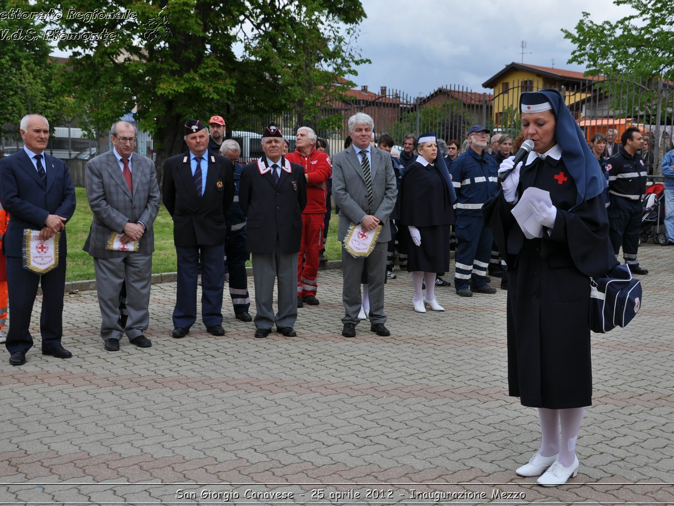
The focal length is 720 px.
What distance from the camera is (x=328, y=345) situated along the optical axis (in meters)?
7.56

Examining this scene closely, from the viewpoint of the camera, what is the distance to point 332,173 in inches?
325

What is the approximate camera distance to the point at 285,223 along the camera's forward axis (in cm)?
785

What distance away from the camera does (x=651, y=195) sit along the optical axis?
51.1ft

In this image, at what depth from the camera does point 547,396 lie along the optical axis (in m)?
4.08

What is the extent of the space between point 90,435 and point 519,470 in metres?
2.88

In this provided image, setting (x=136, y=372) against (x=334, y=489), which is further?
(x=136, y=372)

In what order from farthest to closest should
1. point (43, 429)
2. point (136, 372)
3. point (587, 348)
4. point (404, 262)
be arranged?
point (404, 262)
point (136, 372)
point (43, 429)
point (587, 348)

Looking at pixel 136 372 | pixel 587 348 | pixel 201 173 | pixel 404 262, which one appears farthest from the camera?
pixel 404 262

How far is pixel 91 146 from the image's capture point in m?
39.2

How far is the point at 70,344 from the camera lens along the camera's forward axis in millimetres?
7579

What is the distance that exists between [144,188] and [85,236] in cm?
935

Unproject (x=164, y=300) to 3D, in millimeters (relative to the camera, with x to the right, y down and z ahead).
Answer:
(-2376, 656, 10025)

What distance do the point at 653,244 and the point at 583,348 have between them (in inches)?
523

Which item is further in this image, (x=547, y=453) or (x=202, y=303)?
(x=202, y=303)

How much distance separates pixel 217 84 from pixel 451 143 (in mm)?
12454

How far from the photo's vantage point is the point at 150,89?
24.1m

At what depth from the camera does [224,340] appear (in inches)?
309

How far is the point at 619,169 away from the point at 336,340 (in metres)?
6.40

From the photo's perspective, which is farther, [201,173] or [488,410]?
[201,173]

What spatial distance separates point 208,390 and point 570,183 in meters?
3.47

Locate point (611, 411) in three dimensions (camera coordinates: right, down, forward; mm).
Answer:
(2099, 1211, 5488)

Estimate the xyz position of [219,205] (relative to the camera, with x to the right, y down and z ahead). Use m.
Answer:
(-1.31, -0.53, 8.06)
